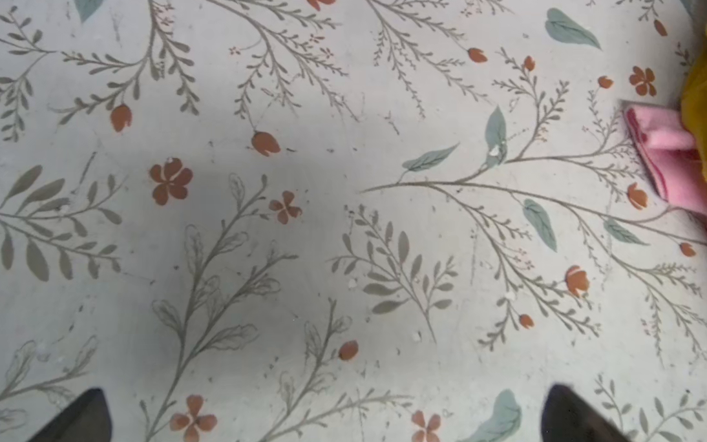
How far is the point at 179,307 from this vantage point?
158 mm

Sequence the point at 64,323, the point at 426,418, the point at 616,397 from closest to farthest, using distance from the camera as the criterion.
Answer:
the point at 64,323
the point at 426,418
the point at 616,397

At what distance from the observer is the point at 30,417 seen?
0.466ft

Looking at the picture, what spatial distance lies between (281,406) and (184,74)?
126 mm

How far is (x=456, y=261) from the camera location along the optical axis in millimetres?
187

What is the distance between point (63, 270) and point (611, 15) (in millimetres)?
281

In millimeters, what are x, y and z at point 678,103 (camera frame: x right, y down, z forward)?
(167, -58, 231)

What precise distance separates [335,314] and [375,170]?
57mm

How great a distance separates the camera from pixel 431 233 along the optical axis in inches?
7.33

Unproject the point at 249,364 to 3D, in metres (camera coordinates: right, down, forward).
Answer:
(-0.038, 0.047, 0.161)

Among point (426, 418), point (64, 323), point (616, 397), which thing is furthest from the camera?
point (616, 397)

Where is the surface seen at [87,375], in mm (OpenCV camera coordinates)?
(-90, 48, 148)

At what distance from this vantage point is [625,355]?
19.8cm

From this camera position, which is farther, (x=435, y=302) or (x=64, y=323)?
(x=435, y=302)

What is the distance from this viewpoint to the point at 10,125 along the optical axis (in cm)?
15.2

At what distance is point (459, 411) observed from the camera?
0.581ft

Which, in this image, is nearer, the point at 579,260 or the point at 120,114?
the point at 120,114

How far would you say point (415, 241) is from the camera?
184 millimetres

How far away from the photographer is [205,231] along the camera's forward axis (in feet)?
0.538

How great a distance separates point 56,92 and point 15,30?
0.099 ft

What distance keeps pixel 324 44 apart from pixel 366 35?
0.070 feet

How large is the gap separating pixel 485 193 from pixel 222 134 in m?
0.115
